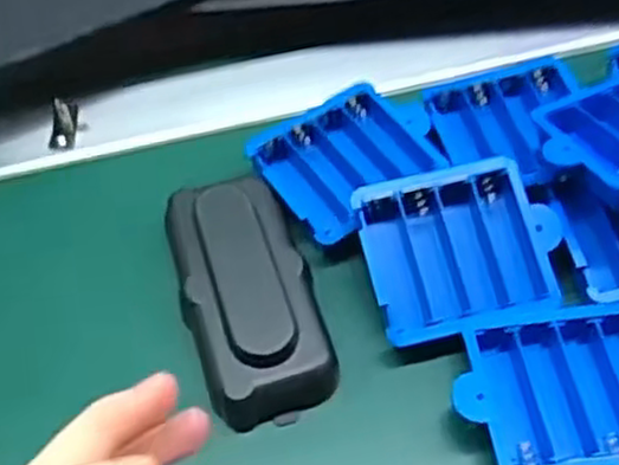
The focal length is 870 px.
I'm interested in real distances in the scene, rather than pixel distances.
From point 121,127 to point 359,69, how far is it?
141 mm

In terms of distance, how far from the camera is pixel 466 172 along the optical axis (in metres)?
0.355

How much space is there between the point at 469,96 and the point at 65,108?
19.6 centimetres

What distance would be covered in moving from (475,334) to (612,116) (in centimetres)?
11.2

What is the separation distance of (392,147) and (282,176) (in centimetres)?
5.2

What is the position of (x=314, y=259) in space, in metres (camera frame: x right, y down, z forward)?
(0.002, 0.011, 0.373)

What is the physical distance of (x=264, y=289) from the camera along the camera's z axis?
1.102ft

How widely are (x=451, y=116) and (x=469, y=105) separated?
0.011 meters

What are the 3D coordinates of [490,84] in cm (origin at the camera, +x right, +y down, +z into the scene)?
(8.5, -6.9, 40.4)

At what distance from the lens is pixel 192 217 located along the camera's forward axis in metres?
0.358

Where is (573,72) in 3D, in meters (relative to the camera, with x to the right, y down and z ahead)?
(0.123, -0.075, 0.404)

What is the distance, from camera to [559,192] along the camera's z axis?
0.372 meters

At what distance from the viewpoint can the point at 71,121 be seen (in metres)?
0.422

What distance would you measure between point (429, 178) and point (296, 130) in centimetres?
7.2

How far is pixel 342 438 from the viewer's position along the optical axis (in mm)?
343

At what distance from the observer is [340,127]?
0.396 meters

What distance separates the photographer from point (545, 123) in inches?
14.62

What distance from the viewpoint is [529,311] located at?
33.8cm
